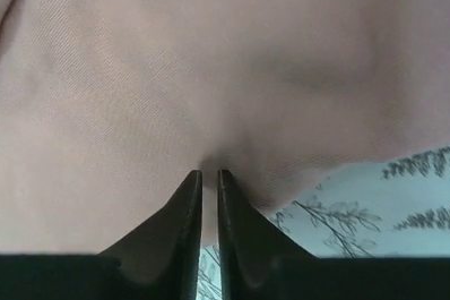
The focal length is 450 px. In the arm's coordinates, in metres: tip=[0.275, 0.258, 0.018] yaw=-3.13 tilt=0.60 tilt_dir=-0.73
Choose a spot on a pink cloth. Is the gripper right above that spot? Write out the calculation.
Pink cloth: pixel (126, 18)
Going straight down, the gripper lands at: (210, 178)
Gap right in the image: about -0.029 m
Gap up in the image: about 0.050 m
Image right, in the arm's axes = (cos(yaw), sin(yaw)) = (cos(-3.13), sin(-3.13)) = (-1.000, -0.012)
Image up, in the arm's axes = (-sin(yaw), cos(yaw)) = (0.012, -1.000)
Move = gap right * image right + gap up * image up = -0.029 * (-1.000, -0.012) + 0.050 * (0.012, -1.000) = (0.030, -0.050) m
Goal = tip + move = (0.275, 0.258) + (0.030, -0.050) = (0.305, 0.208) m
Distance to move = sqrt(0.030^2 + (-0.050)^2) = 0.058 m
Lined up (within 0.02 m)? 0.058 >= 0.02, so no
